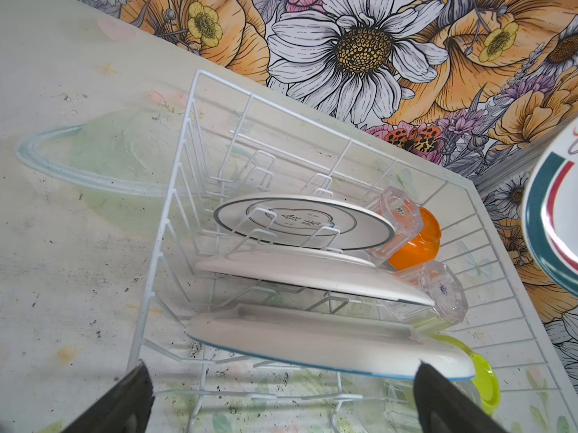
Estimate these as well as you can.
How far are the fingers' ends from the dish rack @ (250, 147)? In centimeters, please. Return JSON.
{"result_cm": 38.3}
